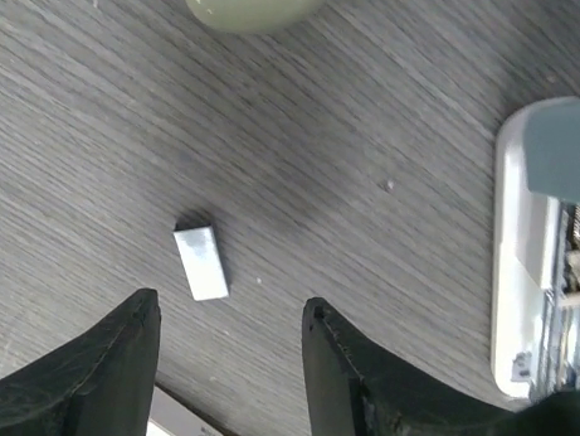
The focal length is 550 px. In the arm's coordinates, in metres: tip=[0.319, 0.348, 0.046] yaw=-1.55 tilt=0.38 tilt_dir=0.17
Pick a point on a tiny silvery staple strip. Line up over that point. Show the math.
Tiny silvery staple strip: pixel (198, 245)
Spot straight below the gripper: (235, 244)
Offset right in the picture ~ -0.011 m
Offset up in the picture ~ 0.002 m
Picture right, in the arm's axes = (cos(yaw), sin(yaw)) = (cos(-1.55), sin(-1.55)) = (0.021, -1.000)
Picture up, in the arm's axes = (-sin(yaw), cos(yaw)) = (1.000, 0.021)
Move = offset right * picture right + offset up * picture up = -0.011 * (0.021, -1.000) + 0.002 * (1.000, 0.021) = (0.002, 0.011) m
Target = tip + move = (0.319, 0.348) + (0.002, 0.011) = (0.321, 0.359) m
Length of the move = sqrt(0.002**2 + 0.011**2) = 0.011 m
Lined up already (within 0.02 m)? 0.011 < 0.02, so yes
